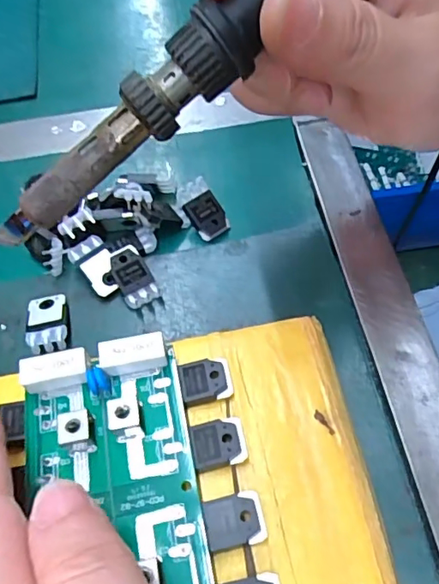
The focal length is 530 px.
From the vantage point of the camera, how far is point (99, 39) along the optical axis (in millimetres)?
351

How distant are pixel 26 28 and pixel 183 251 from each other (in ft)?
0.680

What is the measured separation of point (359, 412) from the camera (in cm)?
19.7

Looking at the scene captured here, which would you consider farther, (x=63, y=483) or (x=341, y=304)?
(x=341, y=304)

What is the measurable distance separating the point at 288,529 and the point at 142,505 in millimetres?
47

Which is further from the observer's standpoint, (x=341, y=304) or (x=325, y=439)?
(x=341, y=304)

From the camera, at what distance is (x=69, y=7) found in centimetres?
36.0

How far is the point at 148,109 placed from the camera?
0.488ft

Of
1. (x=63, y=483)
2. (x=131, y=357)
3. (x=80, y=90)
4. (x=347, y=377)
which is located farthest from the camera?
(x=80, y=90)

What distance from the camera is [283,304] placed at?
228 mm

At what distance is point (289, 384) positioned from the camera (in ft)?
0.624

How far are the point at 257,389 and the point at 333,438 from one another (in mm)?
32

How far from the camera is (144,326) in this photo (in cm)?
22.9

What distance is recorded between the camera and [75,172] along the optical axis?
157mm

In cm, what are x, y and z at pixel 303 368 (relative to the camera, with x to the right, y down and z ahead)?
(3.1, 2.8, 19.4)

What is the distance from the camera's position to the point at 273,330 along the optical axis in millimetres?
206

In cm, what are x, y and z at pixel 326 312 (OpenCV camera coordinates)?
(4.5, 0.9, 22.4)

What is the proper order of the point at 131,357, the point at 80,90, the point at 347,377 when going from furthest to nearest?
the point at 80,90, the point at 347,377, the point at 131,357

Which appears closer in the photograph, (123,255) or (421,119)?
(421,119)

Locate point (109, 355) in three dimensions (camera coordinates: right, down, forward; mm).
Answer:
(-38, 22, 184)

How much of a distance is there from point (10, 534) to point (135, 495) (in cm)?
4.6
